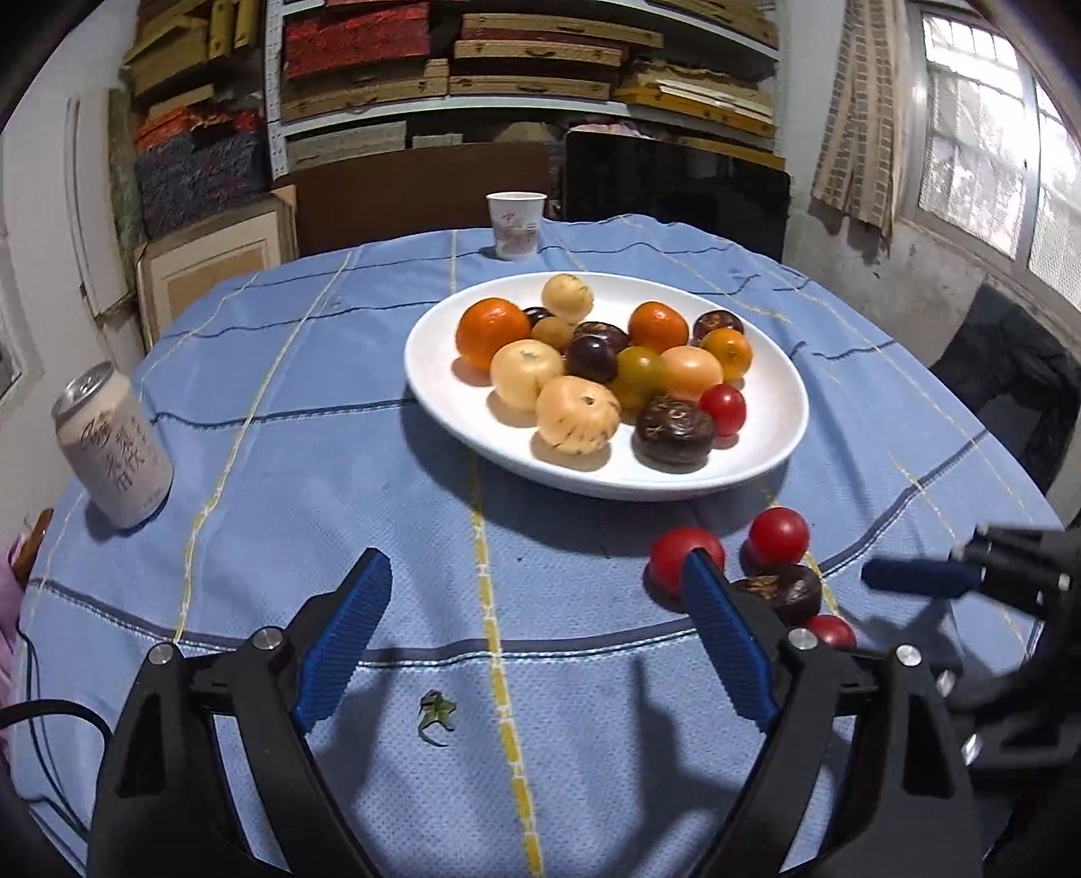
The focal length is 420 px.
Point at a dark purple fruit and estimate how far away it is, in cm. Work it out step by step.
Position in the image: (591, 358)
Edges: (566, 350), (616, 366)
Apparent span = √((616 - 566)² + (366 - 350)²) = 52 px
Actual span ≈ 2.8 cm
Depth = focal length × actual span / apparent span = 420 × 2.8 / 52 = 22.6 cm
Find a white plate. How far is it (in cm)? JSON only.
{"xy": [471, 404], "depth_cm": 23.9}
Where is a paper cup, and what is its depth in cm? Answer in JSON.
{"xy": [515, 211], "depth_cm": 43.9}
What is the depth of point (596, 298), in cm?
34.3
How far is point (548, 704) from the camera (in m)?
0.126
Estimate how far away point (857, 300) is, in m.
1.181
